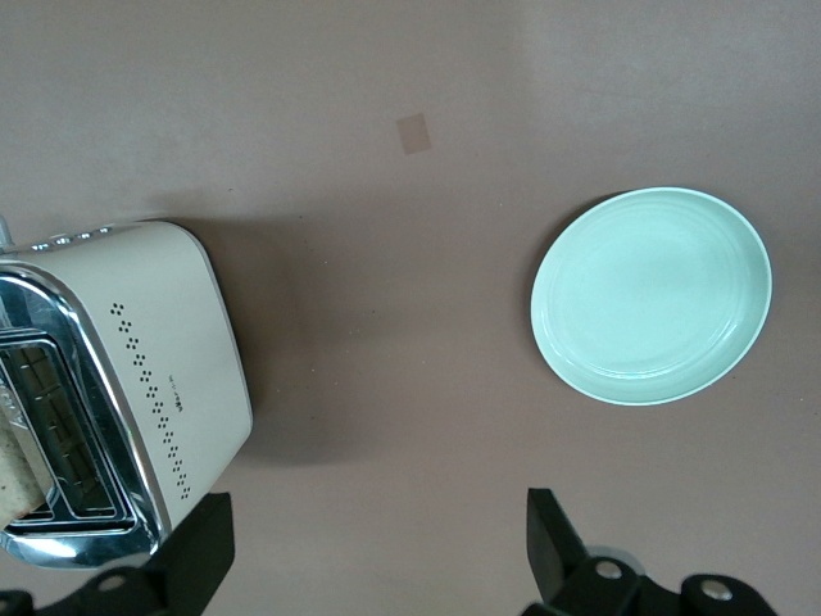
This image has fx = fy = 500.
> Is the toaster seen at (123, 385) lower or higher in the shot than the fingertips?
The toaster seen at (123, 385) is higher in the shot.
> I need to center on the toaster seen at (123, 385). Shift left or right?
Left, as far as I can tell.
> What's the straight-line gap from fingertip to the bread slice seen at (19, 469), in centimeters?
It measures 33.9 cm.
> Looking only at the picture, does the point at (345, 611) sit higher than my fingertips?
No.
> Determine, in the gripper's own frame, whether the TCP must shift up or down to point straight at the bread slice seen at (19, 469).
Go down.
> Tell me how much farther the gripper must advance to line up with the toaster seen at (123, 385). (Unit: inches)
Something like 6.9 in.
